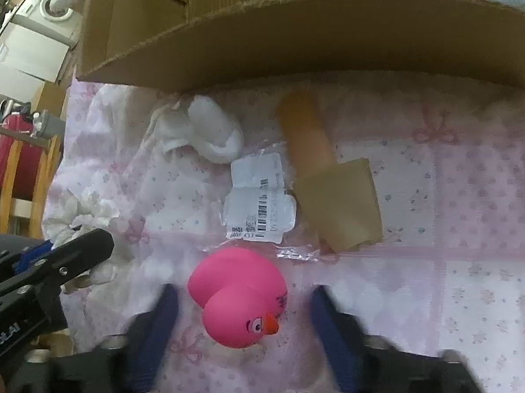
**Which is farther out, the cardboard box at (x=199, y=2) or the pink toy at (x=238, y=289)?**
cardboard box

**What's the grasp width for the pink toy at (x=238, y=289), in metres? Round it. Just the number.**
0.04

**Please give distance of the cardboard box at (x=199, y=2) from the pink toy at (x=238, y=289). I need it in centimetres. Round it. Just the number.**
24

